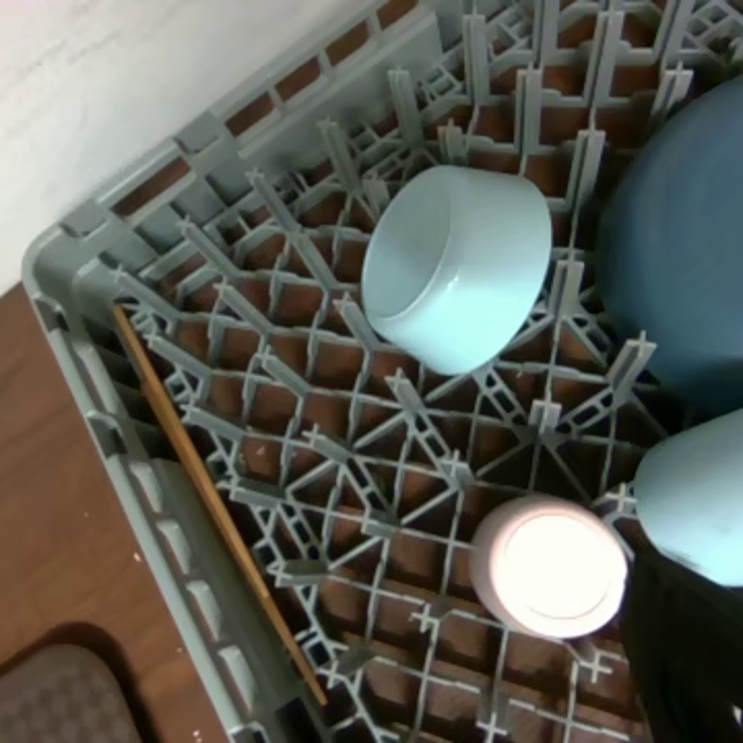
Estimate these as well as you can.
What distance along the pointing axis separates the jaws from the grey rack at column 527, row 85 (centimeters)? Answer in a sentence. The grey rack at column 527, row 85 is 34.3 cm ahead.
Which way should I jog the tool to line it up with the grey rack at column 527, row 85, left or right? Tell me briefly. Right, that's it.
